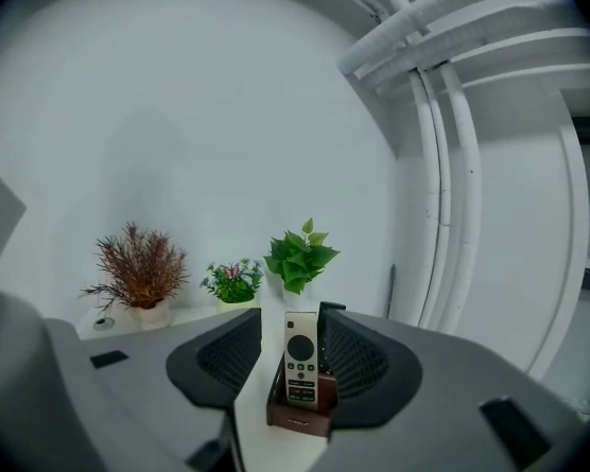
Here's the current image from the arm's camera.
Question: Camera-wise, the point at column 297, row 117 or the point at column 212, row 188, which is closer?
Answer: The point at column 212, row 188.

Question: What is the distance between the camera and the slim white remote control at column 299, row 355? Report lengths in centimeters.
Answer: 17.9 cm.

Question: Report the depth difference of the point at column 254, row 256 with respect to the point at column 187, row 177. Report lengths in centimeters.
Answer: 12.8 cm.

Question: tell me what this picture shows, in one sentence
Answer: a wide-angle view past two dark gripper fingers shows a light-coloured remote standing in a brown holder, with three potted plants behind it against a plain pale wall and white pipes on the right.

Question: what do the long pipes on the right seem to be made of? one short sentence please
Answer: they look like white-painted metal or plastic.

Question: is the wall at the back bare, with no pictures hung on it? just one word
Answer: yes

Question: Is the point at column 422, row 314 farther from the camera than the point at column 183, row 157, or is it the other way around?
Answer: The point at column 422, row 314.

